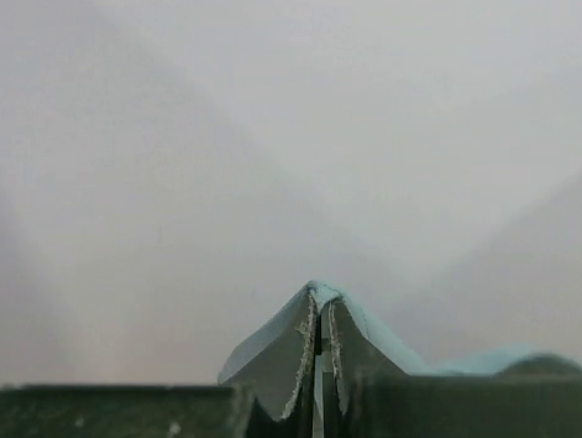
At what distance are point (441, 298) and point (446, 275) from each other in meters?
0.042

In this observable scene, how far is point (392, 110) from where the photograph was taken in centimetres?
60.7

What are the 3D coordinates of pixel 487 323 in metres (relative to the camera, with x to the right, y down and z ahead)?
(0.321, 0.170, 0.759)

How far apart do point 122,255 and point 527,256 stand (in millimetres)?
585

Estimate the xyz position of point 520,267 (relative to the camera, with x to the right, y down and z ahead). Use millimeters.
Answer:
(358, 76, 724)

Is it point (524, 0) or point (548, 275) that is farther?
point (548, 275)

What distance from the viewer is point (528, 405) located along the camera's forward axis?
3.1cm

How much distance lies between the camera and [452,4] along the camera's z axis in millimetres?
561

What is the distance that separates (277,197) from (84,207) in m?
0.235

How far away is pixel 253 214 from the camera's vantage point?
0.642m

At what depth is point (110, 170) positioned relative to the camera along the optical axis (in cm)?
59.9

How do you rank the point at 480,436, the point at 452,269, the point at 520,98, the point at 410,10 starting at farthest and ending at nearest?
the point at 452,269
the point at 520,98
the point at 410,10
the point at 480,436

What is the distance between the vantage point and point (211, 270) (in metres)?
0.667

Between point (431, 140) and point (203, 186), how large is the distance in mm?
299

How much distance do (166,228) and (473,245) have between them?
435mm

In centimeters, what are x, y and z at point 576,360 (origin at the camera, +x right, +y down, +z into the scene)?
(51.5, 25.5, 81.8)

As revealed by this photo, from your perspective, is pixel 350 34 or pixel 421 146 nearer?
pixel 350 34

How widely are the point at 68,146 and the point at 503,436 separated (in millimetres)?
621

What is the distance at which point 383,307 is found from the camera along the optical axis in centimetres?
72.3

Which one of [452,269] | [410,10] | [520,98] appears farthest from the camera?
[452,269]

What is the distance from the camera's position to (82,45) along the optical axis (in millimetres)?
541

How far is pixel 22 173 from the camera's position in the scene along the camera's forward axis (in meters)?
0.588
